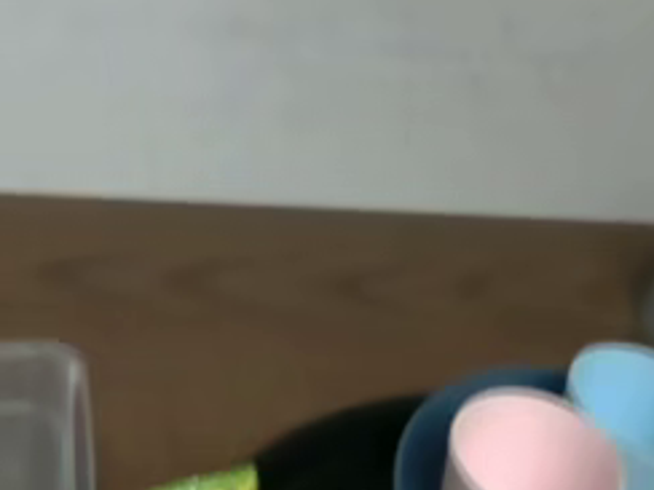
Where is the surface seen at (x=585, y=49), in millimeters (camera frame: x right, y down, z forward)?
(190, -145, 651)

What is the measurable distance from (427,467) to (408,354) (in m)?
0.124

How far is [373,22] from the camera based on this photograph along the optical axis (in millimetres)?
611

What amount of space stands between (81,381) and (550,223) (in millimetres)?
480

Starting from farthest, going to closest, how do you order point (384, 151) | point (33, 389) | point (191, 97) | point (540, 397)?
1. point (384, 151)
2. point (191, 97)
3. point (540, 397)
4. point (33, 389)

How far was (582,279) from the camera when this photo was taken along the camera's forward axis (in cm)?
67.3

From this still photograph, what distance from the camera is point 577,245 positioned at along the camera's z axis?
2.353ft

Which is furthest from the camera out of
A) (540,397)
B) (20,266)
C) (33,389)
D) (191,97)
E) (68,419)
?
(191,97)

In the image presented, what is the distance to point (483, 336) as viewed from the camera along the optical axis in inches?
23.47

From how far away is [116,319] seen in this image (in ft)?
1.795

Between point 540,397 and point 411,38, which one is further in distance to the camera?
point 411,38

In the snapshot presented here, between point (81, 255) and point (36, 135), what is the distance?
0.321ft

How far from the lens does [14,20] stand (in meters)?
0.565

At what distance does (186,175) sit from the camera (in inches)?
25.81

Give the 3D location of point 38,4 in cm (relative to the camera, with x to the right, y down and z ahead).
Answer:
(-19.1, -16.0, 56.2)

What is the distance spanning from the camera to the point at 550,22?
2.083ft

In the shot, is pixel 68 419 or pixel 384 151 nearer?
pixel 68 419

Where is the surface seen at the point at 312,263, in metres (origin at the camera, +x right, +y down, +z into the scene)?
(-0.012, 0.013, 0.633)

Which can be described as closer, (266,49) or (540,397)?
(540,397)

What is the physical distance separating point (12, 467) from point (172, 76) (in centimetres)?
30.3

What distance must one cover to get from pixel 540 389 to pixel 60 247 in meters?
0.330

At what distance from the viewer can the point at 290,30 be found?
1.976 feet

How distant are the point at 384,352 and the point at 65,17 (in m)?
0.306
